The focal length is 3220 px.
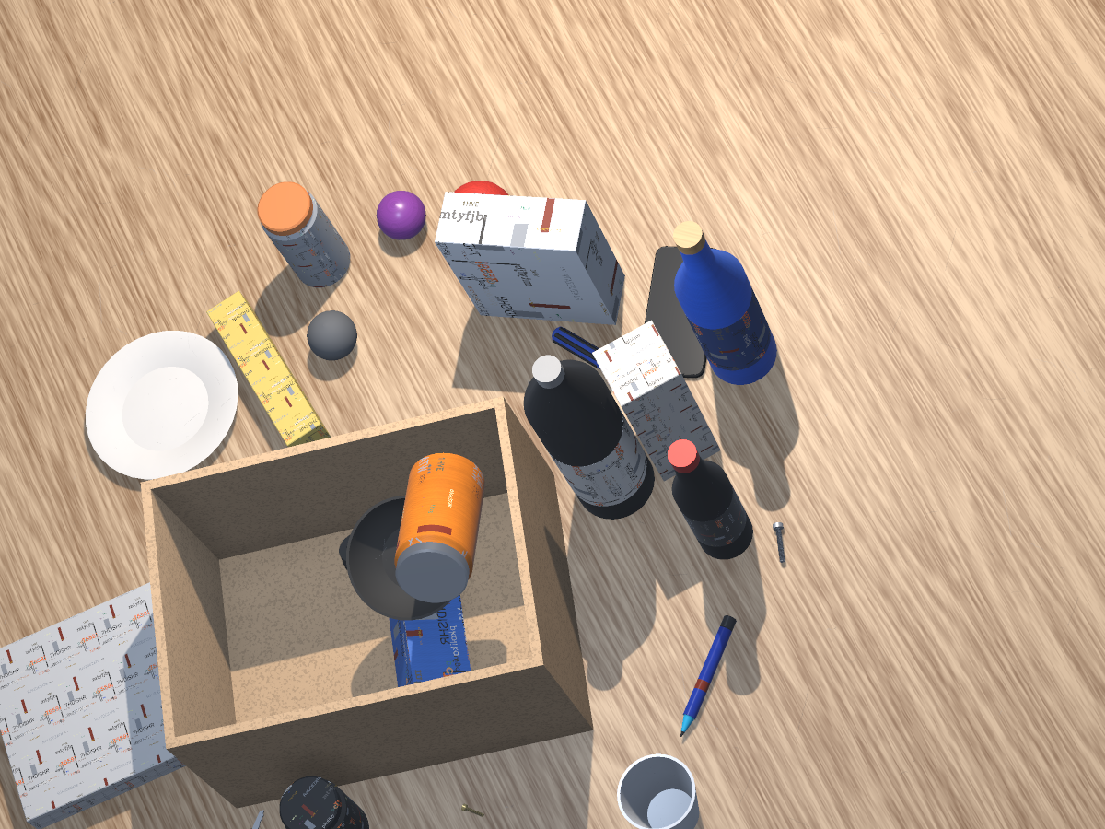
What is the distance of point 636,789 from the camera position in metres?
3.327

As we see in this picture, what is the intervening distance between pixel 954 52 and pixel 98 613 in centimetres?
114.2

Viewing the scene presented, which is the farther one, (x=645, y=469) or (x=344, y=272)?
(x=344, y=272)

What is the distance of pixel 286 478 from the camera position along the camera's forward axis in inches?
134.77

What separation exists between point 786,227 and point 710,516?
0.412 m

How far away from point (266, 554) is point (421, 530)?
1.274ft

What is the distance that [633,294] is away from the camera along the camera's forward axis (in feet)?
11.808

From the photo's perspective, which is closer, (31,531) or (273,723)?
(273,723)

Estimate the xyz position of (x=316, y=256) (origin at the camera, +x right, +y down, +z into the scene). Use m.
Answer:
(-0.266, -0.178, 3.627)

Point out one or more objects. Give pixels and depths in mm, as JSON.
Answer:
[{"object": "ball", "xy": [331, 335], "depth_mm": 3610}, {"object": "jar", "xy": [303, 234], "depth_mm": 3579}]

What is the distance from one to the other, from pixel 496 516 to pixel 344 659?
0.228m

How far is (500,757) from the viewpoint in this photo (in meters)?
3.424

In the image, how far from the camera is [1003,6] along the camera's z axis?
11.899 ft

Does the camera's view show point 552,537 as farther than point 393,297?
No

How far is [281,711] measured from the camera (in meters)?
3.503

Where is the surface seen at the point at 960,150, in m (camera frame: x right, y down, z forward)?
(0.453, -0.292, 3.570)

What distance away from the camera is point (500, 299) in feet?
11.749

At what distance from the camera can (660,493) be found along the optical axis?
3.497 m
